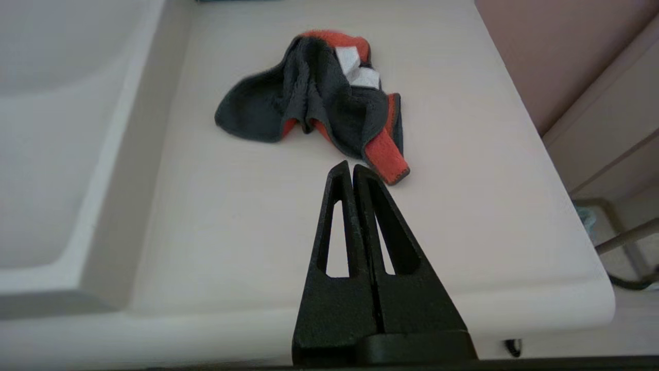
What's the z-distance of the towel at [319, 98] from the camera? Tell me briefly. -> From the lens, the towel at [319, 98] is about 32.4 cm away.
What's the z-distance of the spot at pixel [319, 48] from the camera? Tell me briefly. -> From the lens, the spot at pixel [319, 48] is about 32.5 cm away.
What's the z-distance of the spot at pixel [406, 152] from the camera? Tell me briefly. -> From the lens, the spot at pixel [406, 152] is about 32.5 cm away.
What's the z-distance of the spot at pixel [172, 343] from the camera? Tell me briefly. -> From the lens, the spot at pixel [172, 343] is about 24.2 cm away.
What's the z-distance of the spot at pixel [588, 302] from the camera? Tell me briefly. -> From the lens, the spot at pixel [588, 302] is about 25.1 cm away.
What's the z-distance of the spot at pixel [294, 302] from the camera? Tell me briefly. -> From the lens, the spot at pixel [294, 302] is about 25.1 cm away.
